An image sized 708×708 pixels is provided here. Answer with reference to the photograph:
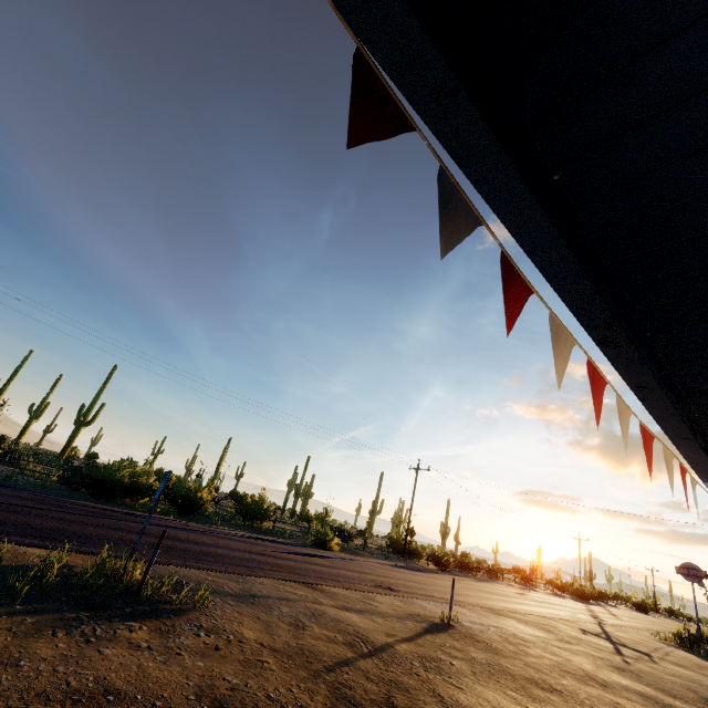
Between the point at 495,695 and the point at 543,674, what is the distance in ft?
9.66

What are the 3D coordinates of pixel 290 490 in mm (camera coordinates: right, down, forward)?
(-8883, 19080, 49438)

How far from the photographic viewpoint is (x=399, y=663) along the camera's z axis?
598 centimetres

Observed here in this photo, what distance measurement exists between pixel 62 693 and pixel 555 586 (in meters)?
55.0

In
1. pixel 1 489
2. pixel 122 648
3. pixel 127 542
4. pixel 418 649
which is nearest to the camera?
pixel 122 648

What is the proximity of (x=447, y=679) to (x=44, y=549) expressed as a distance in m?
7.31

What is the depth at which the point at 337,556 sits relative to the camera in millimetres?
18203

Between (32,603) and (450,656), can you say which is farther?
(450,656)

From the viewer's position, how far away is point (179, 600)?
583cm

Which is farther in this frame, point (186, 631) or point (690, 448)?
point (186, 631)

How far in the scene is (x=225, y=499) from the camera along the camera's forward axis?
46.6 metres

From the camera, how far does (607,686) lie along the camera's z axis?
8.13m

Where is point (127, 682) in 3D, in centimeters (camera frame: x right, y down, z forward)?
(-216, 314, 338)

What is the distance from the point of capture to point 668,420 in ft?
13.2

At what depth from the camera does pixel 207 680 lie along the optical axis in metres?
3.81

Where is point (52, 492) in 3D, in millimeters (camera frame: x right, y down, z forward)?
(-11975, 5515, 14062)

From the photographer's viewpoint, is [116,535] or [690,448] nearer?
[690,448]

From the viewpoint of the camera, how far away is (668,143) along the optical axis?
194cm

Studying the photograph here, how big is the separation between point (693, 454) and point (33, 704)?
7376 mm

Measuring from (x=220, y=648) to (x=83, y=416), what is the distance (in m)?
39.1

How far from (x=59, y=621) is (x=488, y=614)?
14.2 m

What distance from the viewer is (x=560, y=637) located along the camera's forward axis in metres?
12.7

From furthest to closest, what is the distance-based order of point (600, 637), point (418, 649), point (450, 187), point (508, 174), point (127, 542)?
point (600, 637)
point (127, 542)
point (418, 649)
point (508, 174)
point (450, 187)
